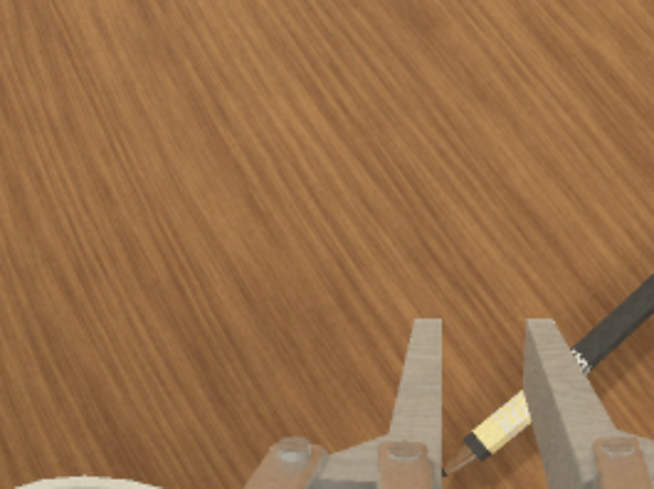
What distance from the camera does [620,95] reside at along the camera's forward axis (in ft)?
0.80

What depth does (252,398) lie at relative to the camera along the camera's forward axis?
0.24 metres

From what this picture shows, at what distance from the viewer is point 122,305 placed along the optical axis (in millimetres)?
261

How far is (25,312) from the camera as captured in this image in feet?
0.88

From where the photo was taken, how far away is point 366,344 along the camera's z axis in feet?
0.79

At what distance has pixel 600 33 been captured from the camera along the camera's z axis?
251 mm

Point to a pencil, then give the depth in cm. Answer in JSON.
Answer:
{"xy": [596, 344], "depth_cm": 21.8}

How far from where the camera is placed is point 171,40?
0.929ft
